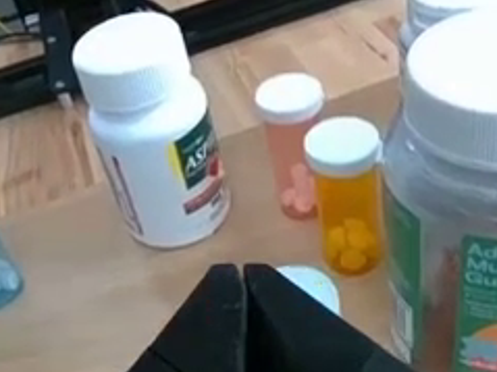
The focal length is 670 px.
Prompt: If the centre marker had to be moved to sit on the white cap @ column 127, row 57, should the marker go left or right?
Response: left

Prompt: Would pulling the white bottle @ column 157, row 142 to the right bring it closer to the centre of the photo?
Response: yes

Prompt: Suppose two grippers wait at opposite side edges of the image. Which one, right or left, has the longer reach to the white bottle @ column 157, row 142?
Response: right

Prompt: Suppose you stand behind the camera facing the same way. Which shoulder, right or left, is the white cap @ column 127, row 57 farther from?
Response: right

